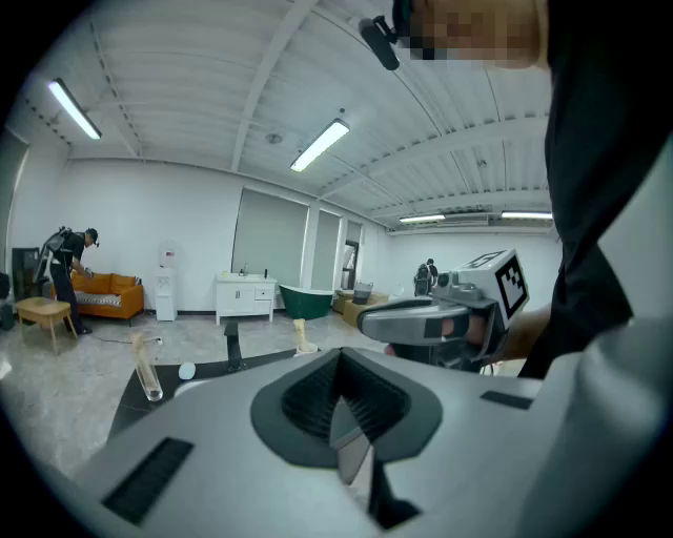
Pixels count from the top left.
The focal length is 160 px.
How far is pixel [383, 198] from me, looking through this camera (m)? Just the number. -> 3.52
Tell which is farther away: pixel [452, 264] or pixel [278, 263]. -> pixel [452, 264]
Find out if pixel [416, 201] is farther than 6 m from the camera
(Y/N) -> N
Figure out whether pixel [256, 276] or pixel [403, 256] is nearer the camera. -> pixel [256, 276]
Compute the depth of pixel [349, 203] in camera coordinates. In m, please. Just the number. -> 3.96
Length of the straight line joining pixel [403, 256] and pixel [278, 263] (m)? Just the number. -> 3.98
